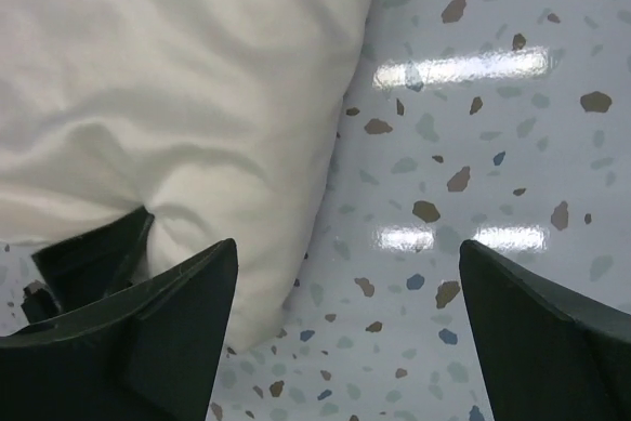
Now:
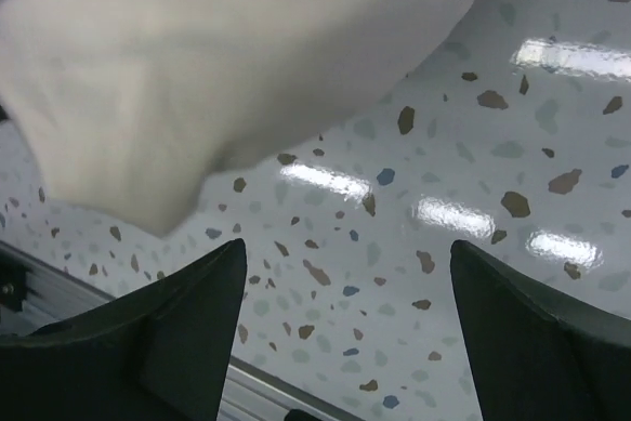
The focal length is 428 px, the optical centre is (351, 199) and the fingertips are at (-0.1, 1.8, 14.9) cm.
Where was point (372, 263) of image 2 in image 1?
[318, 302]
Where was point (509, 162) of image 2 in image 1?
[408, 176]
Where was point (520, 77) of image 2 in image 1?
[394, 101]
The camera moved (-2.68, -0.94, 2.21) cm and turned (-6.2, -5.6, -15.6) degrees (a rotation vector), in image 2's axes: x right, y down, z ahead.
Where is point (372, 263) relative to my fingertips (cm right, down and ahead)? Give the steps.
Same point in image 1: (318, 302)
Lens distortion: small
Without the rotation = (318, 302) rotated by (6.2, 5.6, 15.6) degrees = (340, 247)
Parallax in x = 340 - 372 = -32 px
Pixels from centre = 340 - 351 = -11 px
Depth = (focal length * move right - pixels from centre * move ahead) / parallax = (428 * (-2.68) - (-11) * 2.21) / (-32) = (-1147.04 - (-24.31)) / (-32) = -1122.73 / (-32) = 35.1 cm
Right of the camera = (x - centre x) * depth / focal length = (372 - 351) * 35.1 / 428 = 1.7 cm
Down from the camera = (y - centre y) * depth / focal length = (263 - 199) * 35.1 / 428 = 5.2 cm
Offset = (right, down, depth) - fingertips = (1.7, 5.2, 35.1) - (-0.1, 1.8, 14.9) = (1.8, 3.4, 20.2) cm
Between the fingers? no
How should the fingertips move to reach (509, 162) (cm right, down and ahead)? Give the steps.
Same point in image 1: (408, 176)
Lens distortion: small
Without the rotation = (408, 176) rotated by (6.2, 5.6, 15.6) degrees = (462, 151)
Parallax in x = 462 - 509 = -47 px
Pixels from centre = 462 - 351 = 111 px
Depth = (focal length * move right - pixels from centre * move ahead) / parallax = (428 * (-2.68) - 111 * 2.21) / (-47) = (-1147.04 - 245.31) / (-47) = -1392.35 / (-47) = 29.6 cm
Right of the camera = (x - centre x) * depth / focal length = (509 - 351) * 29.6 / 428 = 10.9 cm
Down from the camera = (y - centre y) * depth / focal length = (162 - 199) * 29.6 / 428 = -2.6 cm
Offset = (right, down, depth) - fingertips = (10.9, -2.6, 29.6) - (-0.1, 1.8, 14.9) = (11.0, -4.4, 14.7) cm
Between the fingers? no
